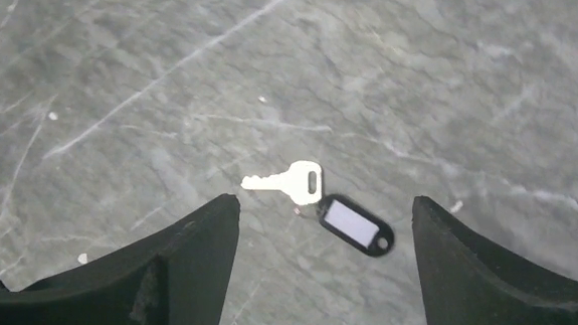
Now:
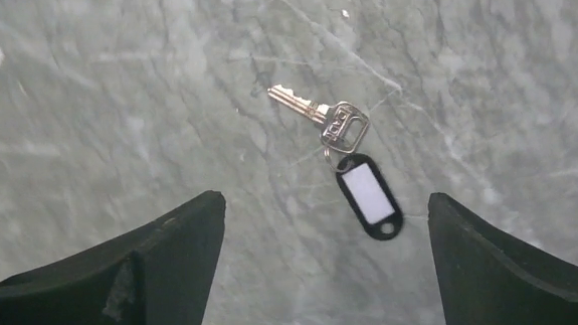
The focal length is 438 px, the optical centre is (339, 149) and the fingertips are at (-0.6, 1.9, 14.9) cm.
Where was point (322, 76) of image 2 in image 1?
[272, 154]
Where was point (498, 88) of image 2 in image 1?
[402, 81]
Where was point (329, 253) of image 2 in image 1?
[350, 284]
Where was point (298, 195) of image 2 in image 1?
[303, 252]
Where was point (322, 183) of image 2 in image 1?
[314, 233]
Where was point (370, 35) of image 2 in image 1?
[287, 103]
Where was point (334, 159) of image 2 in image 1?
[312, 209]
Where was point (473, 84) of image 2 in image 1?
[381, 89]
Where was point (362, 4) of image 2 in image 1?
[269, 85]
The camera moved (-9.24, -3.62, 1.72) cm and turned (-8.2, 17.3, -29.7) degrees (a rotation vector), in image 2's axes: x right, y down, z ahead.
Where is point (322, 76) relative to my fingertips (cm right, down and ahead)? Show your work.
Match in image 1: (272, 154)
Lens distortion: small
Corrected for the turn = (272, 154) rotated by (8.2, -17.3, 29.7) degrees = (154, 17)
Disparity in x = 154 - 322 = -168 px
Pixels from centre = 154 - 339 = -185 px
Depth = (focal length * move right - pixels from centre * move ahead) / disparity = (438 * (-9.24) - (-185) * 1.72) / (-168) = (-4047.12 - (-318.2)) / (-168) = -3728.92 / (-168) = 22.2 cm
Right of the camera = (x - centre x) * depth / focal length = (322 - 339) * 22.2 / 438 = -0.9 cm
Down from the camera = (y - centre y) * depth / focal length = (76 - 149) * 22.2 / 438 = -3.7 cm
From the fingertips = (right, down, depth) - fingertips = (-0.9, -3.7, 22.2) - (-0.6, 1.9, 14.9) = (-0.3, -5.6, 7.3) cm
Is that point where the fingertips would close? no
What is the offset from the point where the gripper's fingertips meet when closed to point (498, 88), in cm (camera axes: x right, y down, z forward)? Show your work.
Match in image 1: (402, 81)
Lens distortion: small
Corrected for the turn = (402, 81) rotated by (8.2, -17.3, 29.7) degrees = (317, 26)
Disparity in x = 317 - 498 = -181 px
Pixels from centre = 317 - 339 = -22 px
Depth = (focal length * move right - pixels from centre * move ahead) / disparity = (438 * (-9.24) - (-22) * 1.72) / (-181) = (-4047.12 - (-37.84)) / (-181) = -4009.28 / (-181) = 22.2 cm
Right of the camera = (x - centre x) * depth / focal length = (498 - 339) * 22.2 / 438 = 8.1 cm
Down from the camera = (y - centre y) * depth / focal length = (88 - 149) * 22.2 / 438 = -3.1 cm
From the fingertips = (right, down, depth) - fingertips = (8.1, -3.1, 22.2) - (-0.6, 1.9, 14.9) = (8.7, -5.0, 7.3) cm
Is that point where the fingertips would close? no
